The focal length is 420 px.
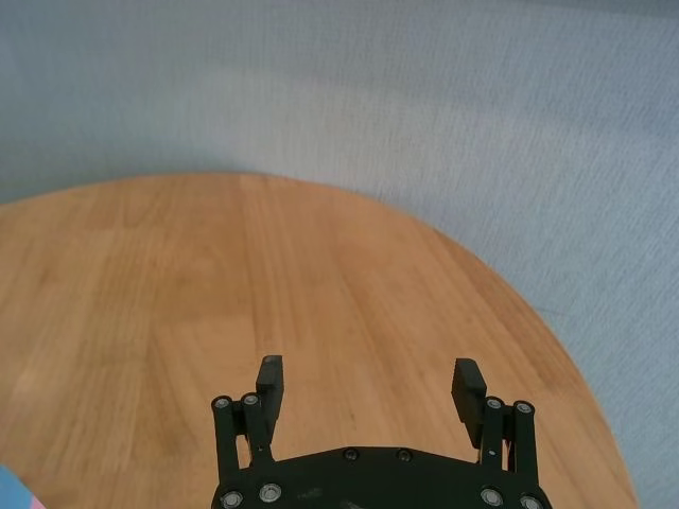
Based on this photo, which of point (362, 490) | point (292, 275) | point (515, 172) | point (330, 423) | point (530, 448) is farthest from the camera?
point (515, 172)

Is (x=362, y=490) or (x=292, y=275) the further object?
(x=292, y=275)

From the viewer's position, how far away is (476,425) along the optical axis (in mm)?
142

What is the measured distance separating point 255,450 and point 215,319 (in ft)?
0.70

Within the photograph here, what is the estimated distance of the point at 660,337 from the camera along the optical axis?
50.1 centimetres

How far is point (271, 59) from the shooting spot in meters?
0.44

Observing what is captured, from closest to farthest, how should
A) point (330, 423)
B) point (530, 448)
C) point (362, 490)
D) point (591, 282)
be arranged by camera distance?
point (362, 490) < point (530, 448) < point (330, 423) < point (591, 282)

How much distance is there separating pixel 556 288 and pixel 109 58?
59.3 centimetres

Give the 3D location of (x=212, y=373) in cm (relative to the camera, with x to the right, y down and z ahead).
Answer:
(-8.6, 7.9, 28.4)

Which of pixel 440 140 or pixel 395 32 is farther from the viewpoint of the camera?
pixel 440 140

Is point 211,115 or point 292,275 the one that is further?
point 211,115

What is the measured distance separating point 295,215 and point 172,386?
0.22 meters

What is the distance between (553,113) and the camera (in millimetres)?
395

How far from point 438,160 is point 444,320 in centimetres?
19.4

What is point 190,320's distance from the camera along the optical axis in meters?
0.32

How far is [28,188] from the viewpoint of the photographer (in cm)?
63.3

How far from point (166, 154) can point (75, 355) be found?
325 mm

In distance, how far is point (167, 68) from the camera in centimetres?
47.0

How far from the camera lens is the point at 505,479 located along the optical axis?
10.0cm

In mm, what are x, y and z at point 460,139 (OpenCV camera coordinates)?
(125, -121, 431)

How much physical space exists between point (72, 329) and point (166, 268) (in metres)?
0.09

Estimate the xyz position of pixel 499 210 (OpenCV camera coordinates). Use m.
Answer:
(0.177, -0.052, 0.464)

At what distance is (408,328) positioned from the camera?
0.33m
